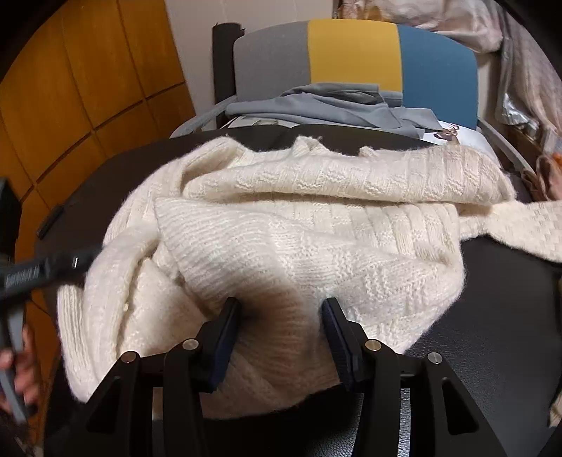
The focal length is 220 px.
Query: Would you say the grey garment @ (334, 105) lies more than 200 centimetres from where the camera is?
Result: No.
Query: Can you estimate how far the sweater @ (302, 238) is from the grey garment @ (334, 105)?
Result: 73.3 centimetres.
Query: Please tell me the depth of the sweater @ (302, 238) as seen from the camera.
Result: 13.2 centimetres.
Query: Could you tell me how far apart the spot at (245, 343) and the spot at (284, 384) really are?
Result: 3.4 centimetres.
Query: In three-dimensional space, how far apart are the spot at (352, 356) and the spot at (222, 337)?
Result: 5.2 centimetres.
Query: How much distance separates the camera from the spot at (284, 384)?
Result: 10.7 centimetres.
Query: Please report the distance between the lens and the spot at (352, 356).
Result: 7.1 centimetres.
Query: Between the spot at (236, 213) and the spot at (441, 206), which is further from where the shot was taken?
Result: The spot at (441, 206).
